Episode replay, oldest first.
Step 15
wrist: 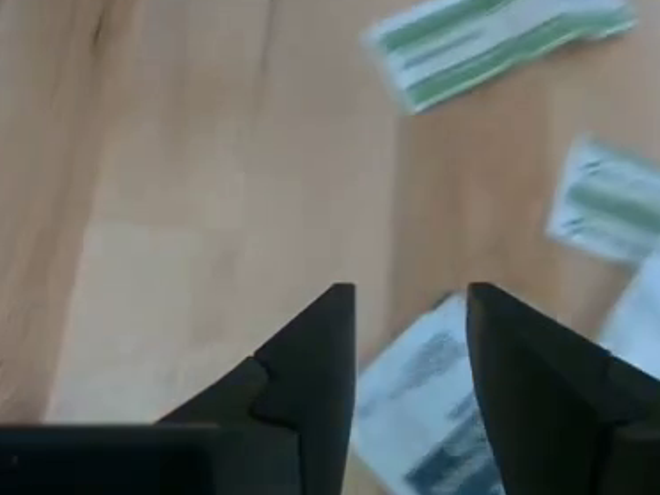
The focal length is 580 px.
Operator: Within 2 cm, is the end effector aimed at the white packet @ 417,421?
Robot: No.
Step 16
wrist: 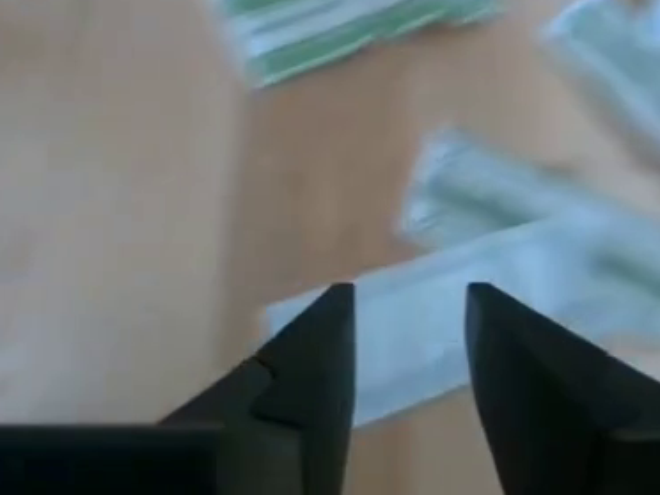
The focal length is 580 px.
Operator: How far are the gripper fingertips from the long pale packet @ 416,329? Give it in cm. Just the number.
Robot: 4
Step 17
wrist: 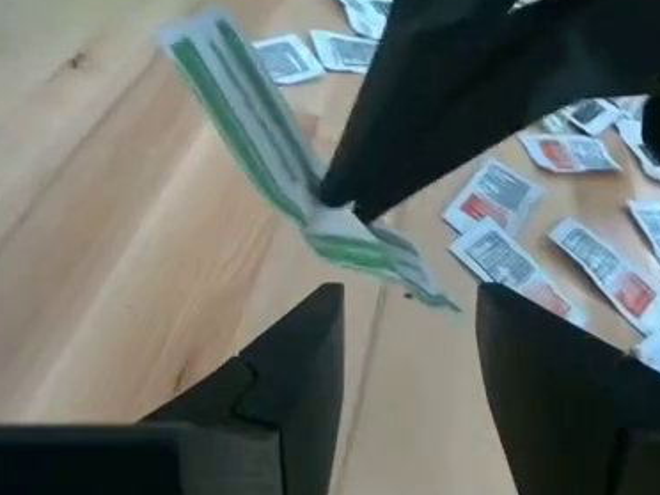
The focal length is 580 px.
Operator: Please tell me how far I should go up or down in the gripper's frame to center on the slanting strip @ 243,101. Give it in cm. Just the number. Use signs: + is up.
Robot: +4
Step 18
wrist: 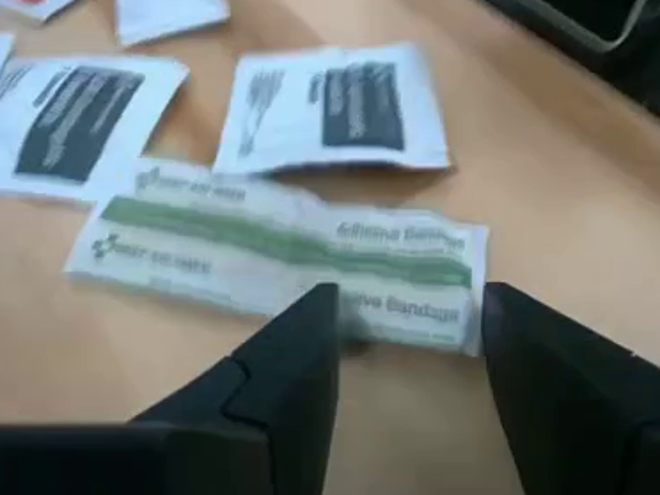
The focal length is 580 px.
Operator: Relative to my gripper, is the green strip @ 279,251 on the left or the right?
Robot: left
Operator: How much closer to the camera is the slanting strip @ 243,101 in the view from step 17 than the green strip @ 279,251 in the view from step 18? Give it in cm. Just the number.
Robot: 2
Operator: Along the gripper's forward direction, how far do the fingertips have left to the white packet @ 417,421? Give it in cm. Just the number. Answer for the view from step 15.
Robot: 2
